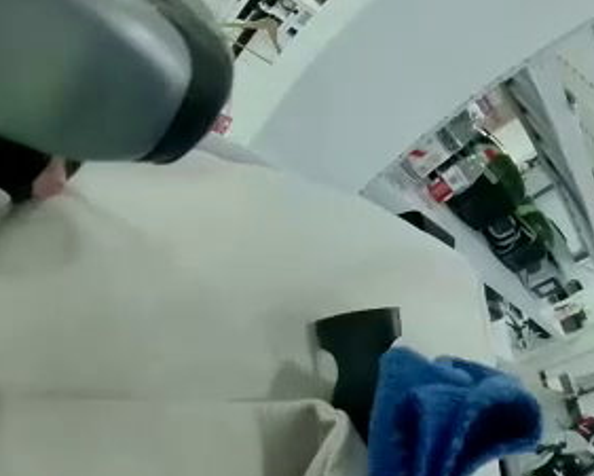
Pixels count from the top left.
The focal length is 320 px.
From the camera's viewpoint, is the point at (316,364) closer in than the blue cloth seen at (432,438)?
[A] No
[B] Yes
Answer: [A]
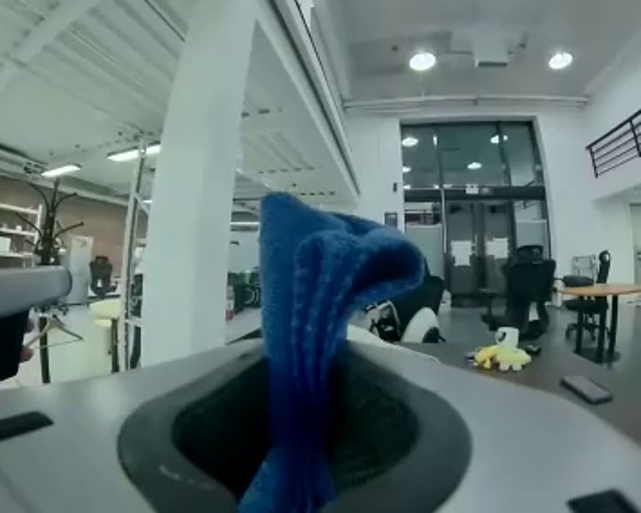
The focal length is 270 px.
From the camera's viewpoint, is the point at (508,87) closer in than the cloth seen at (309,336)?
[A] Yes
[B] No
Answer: [B]
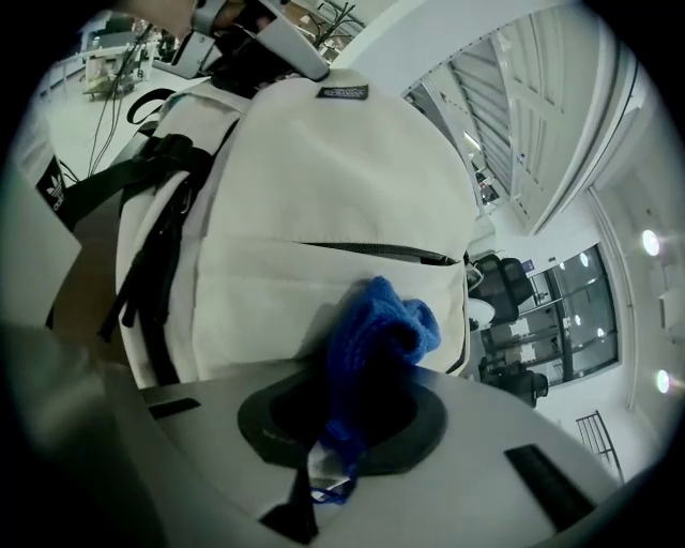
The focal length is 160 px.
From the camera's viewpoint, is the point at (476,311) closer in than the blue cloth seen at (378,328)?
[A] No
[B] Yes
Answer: [A]
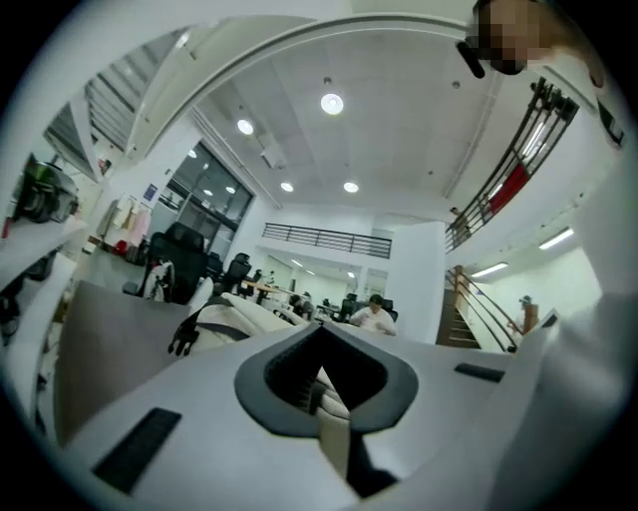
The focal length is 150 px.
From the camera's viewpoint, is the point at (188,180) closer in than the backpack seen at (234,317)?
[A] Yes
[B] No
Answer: [B]
